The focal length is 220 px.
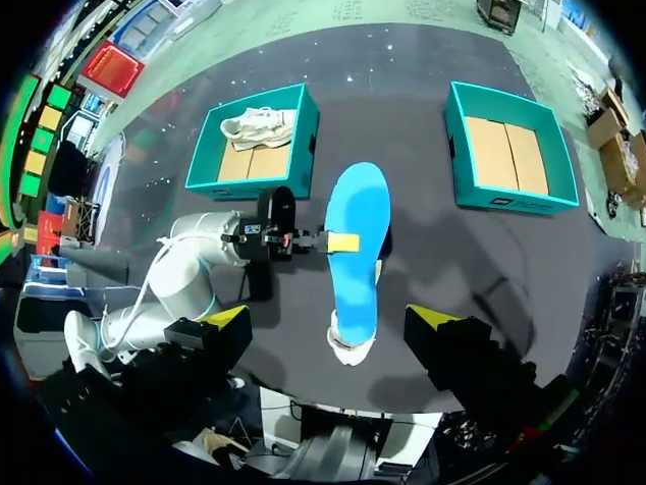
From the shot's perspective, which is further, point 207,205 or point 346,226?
point 207,205

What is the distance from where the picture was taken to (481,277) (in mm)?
440

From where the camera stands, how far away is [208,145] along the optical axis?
0.61 meters

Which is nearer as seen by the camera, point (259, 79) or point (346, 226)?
point (346, 226)

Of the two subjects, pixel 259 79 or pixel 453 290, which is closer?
pixel 453 290

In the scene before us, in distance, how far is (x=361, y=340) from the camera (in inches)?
11.57

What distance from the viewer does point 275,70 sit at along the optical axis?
0.72m

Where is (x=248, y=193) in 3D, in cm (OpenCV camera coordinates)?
(-21.5, -14.0, 58.1)

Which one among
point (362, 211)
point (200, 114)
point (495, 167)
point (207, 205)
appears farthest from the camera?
point (200, 114)

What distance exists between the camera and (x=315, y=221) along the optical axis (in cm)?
57.7

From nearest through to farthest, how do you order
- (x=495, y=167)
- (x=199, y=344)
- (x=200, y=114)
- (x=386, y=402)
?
(x=199, y=344)
(x=495, y=167)
(x=386, y=402)
(x=200, y=114)

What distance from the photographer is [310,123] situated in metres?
0.54

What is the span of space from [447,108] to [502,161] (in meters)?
0.22

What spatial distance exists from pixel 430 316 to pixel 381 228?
0.625 feet

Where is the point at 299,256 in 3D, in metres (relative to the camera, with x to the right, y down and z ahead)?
(-0.065, 0.037, 0.581)

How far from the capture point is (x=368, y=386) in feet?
1.63

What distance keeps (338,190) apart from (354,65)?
64.8 centimetres

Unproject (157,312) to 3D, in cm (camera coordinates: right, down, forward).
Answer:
(-31.8, 13.9, 31.0)

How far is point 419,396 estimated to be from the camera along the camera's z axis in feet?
1.48

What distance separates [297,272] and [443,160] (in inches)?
19.91

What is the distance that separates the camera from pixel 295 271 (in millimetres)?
581

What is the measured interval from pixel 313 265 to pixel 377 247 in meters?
0.32

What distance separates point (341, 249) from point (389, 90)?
0.59m
